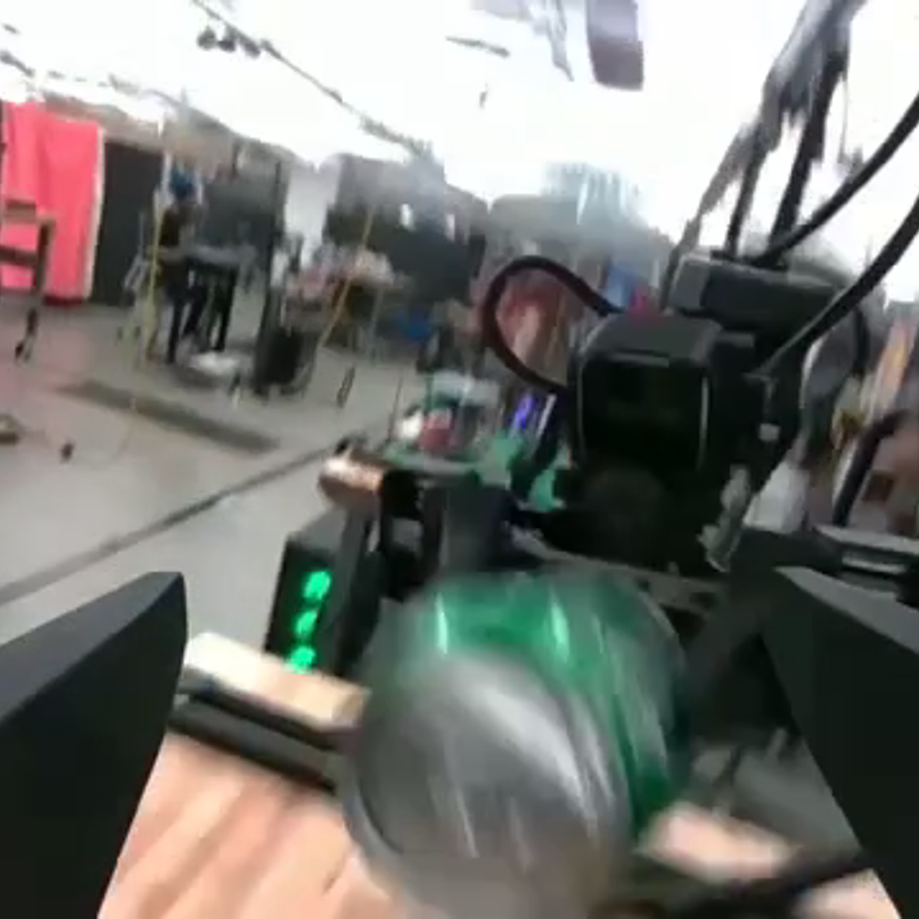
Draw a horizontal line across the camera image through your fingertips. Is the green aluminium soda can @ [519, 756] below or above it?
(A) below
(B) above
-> (A)
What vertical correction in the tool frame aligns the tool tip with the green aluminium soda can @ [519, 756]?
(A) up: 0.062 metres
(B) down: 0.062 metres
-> (B)
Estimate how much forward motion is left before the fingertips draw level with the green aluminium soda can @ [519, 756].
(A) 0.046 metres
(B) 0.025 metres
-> (A)
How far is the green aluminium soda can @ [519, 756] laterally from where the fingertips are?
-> Right: 0.013 metres.
